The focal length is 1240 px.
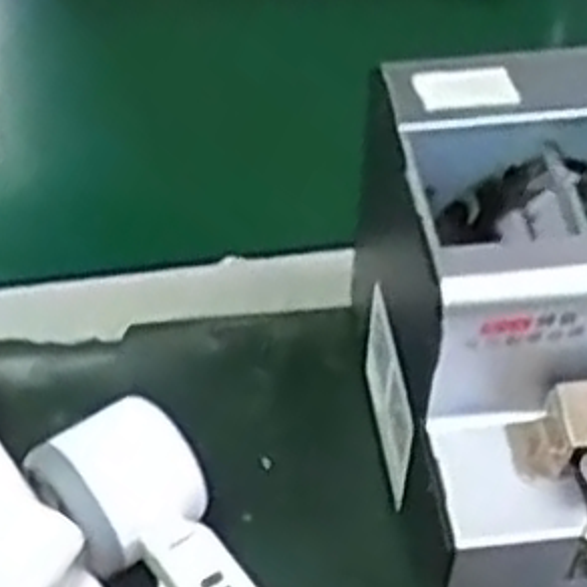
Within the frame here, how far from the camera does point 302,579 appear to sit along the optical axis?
0.509 meters

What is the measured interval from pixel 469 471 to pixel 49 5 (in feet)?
1.838

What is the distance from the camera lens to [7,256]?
952mm

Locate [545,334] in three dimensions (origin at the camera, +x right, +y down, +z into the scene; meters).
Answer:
(0.086, 0.014, 0.429)

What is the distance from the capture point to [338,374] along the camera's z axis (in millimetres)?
574

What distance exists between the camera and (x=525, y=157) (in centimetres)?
48.4

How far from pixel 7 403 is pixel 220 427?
9.5 centimetres

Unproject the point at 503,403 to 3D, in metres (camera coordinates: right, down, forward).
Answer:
(0.078, 0.041, 0.461)

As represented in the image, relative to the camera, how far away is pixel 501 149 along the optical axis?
481 mm

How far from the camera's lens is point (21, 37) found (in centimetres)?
90.0

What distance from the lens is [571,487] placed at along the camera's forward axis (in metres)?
0.437

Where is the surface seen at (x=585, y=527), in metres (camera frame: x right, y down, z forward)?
(0.102, 0.081, 0.428)

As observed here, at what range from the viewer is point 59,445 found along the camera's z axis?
48.1 centimetres

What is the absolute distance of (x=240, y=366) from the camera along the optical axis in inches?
22.54
